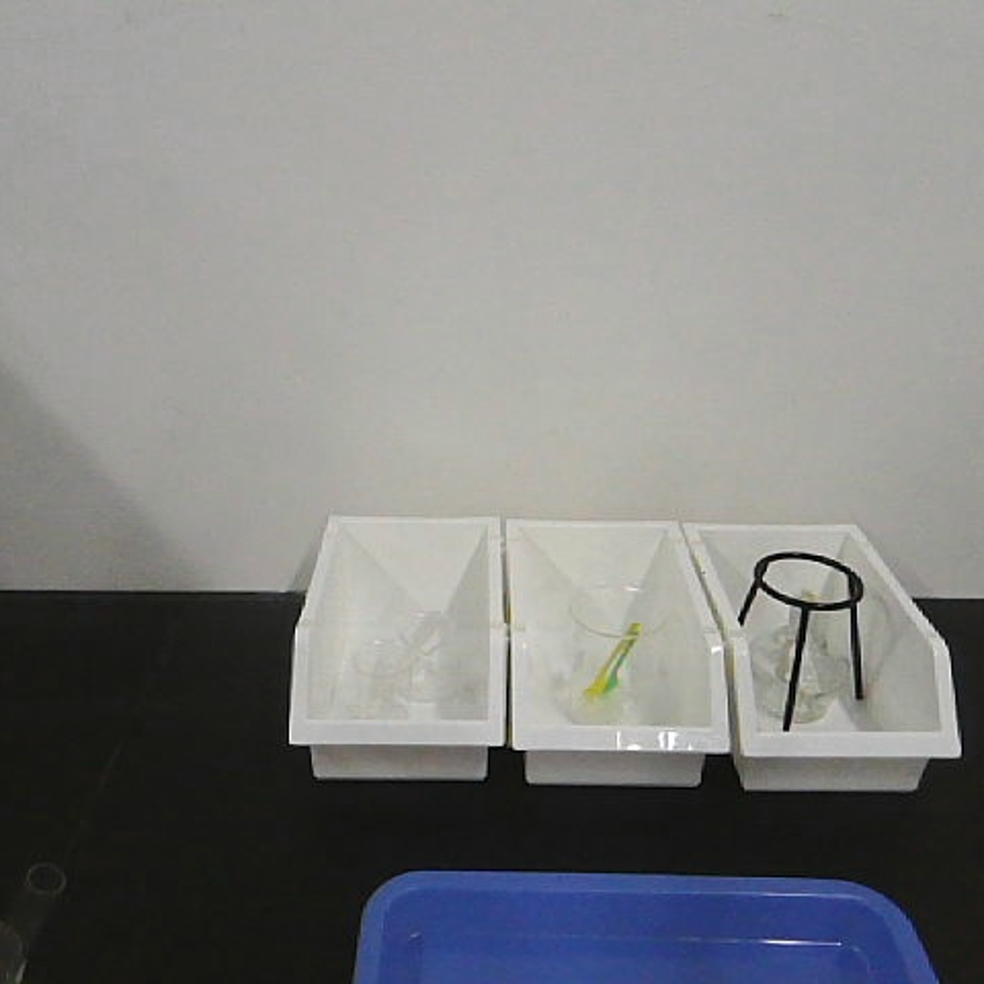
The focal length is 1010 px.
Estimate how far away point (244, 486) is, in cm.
95.6
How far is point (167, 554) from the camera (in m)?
0.986
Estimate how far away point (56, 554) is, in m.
0.995
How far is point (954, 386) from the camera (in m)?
0.912
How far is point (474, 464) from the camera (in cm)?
94.5
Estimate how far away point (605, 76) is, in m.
0.807
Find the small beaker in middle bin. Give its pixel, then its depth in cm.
(599, 616), 90.5 cm
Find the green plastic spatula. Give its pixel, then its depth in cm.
(609, 677), 83.3 cm
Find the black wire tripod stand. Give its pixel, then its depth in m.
(757, 587), 0.894 m
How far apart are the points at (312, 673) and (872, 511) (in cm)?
56.1
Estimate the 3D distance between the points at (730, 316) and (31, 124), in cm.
60.8
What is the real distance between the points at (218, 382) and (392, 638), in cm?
28.2
